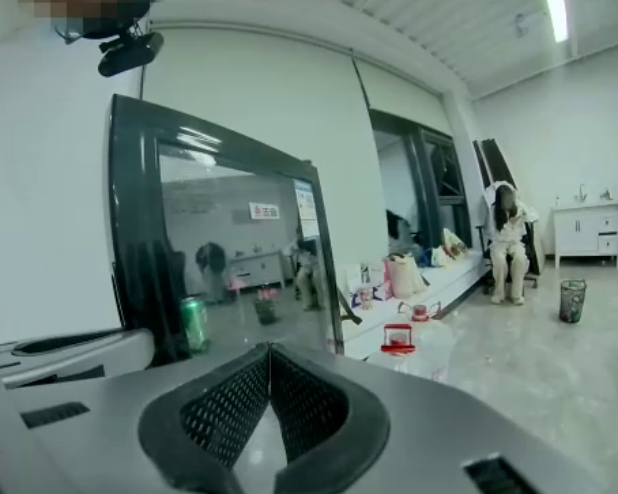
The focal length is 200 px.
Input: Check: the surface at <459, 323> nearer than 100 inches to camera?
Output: yes
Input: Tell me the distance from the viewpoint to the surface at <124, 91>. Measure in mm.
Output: 660 millimeters
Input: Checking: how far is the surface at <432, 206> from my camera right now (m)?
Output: 2.376 meters
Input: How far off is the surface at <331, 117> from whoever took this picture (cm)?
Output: 152.0 centimeters
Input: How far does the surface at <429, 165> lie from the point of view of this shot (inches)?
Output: 91.6 inches
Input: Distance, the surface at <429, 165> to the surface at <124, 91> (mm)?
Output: 2968 millimeters
